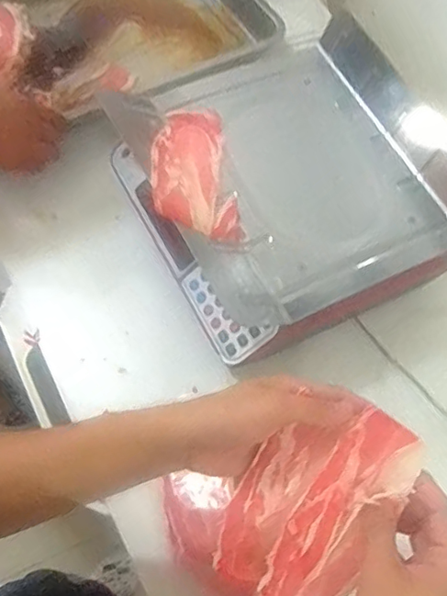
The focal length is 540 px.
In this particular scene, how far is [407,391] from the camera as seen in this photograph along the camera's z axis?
2.214 ft

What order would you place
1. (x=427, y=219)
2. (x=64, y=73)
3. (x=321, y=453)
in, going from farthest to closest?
1. (x=64, y=73)
2. (x=427, y=219)
3. (x=321, y=453)

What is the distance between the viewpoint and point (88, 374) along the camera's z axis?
0.66m

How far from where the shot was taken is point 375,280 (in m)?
0.61

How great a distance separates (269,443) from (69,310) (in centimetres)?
37.5

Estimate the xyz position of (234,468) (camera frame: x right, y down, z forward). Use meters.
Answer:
(0.008, 0.133, 0.403)

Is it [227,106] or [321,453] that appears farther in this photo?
[227,106]

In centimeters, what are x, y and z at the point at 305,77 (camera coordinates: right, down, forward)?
(10.6, -27.6, 75.5)

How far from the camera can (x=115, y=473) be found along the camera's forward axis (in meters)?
0.40

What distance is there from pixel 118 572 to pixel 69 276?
1.01 meters

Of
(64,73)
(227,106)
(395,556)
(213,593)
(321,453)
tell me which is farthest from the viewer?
(64,73)

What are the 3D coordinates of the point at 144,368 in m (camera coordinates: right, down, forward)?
(-0.096, 0.089, 0.657)

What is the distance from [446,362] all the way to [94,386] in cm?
45.1

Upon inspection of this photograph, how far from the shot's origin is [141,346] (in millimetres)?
672

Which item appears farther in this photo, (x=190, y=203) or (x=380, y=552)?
(x=190, y=203)

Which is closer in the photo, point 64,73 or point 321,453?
point 321,453

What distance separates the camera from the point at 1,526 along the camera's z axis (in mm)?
424

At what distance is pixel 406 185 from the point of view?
68.5cm

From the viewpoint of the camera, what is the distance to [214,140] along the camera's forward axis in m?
0.69

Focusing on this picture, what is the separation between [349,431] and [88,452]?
199 mm

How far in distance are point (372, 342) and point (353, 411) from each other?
0.30 meters

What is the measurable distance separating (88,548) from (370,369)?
1105 millimetres

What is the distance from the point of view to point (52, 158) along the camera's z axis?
2.615 ft
